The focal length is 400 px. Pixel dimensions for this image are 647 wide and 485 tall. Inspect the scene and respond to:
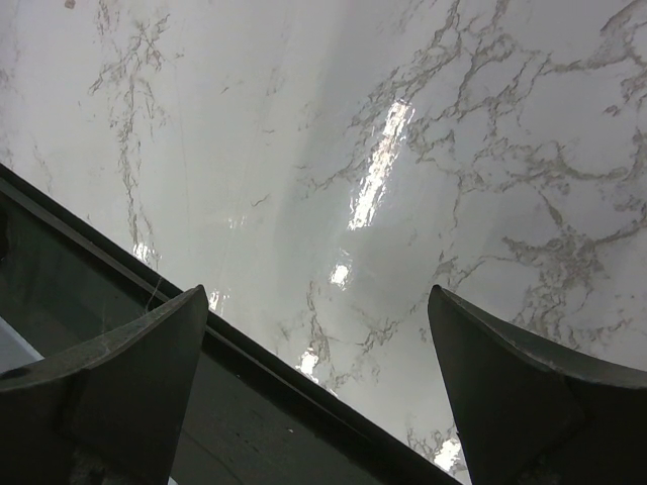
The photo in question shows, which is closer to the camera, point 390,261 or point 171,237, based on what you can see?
point 390,261

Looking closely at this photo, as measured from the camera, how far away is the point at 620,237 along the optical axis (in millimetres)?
137

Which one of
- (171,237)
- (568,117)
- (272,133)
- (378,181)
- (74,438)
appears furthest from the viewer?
(171,237)

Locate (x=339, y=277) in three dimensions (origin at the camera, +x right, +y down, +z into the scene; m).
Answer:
(0.009, 0.017, 0.194)

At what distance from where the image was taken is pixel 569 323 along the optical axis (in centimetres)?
14.9

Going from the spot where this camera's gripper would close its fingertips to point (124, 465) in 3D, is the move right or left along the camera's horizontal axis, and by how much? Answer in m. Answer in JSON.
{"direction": "left", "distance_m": 0.043}

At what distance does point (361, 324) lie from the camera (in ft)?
0.63

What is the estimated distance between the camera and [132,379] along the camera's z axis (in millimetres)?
92

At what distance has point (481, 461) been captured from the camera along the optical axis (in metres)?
0.10

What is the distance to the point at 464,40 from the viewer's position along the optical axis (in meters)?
0.15

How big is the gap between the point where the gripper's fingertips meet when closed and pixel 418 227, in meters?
0.06

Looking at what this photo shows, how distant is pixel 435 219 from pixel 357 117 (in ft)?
0.19

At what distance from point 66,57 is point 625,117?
12.50 inches

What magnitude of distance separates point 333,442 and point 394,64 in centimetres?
19.2

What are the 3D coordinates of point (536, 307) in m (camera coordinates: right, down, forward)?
(0.084, 0.025, 0.154)

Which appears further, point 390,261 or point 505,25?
point 390,261

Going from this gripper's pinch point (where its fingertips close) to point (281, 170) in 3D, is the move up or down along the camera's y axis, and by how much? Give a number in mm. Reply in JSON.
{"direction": "up", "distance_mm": 58}

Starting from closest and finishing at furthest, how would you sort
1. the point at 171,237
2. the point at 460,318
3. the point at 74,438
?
1. the point at 74,438
2. the point at 460,318
3. the point at 171,237

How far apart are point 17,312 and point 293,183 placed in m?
0.32

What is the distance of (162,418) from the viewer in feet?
0.35

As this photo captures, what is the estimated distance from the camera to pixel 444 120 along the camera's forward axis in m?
0.16

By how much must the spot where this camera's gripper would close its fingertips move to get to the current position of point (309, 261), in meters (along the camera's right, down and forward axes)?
(-0.004, -0.012, 0.052)

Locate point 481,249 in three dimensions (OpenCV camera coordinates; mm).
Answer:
(65, 2, 160)

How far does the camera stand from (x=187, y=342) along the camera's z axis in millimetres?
129

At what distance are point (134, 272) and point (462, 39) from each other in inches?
9.53

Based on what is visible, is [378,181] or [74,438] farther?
[378,181]

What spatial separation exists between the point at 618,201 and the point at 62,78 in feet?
1.08
